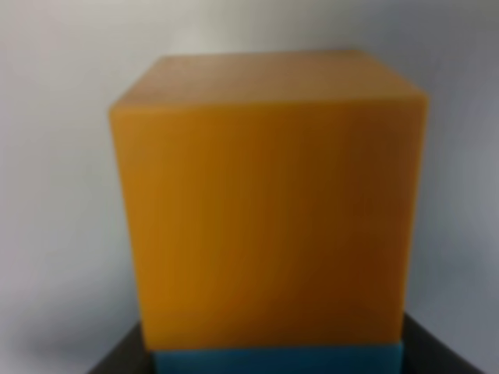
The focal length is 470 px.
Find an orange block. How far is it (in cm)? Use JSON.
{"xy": [269, 165], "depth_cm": 7.7}
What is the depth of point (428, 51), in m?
0.12
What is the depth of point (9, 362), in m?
0.15
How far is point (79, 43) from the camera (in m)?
0.11
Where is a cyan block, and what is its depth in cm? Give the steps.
Position in the image: (376, 358)
Opposite edges: (154, 359), (401, 359)
Apparent size = 401 - 154 = 247 px
Actual size ≈ 5.0 cm
Depth = focal length * actual size / apparent size = 470 * 5.0 / 247 = 9.5 cm
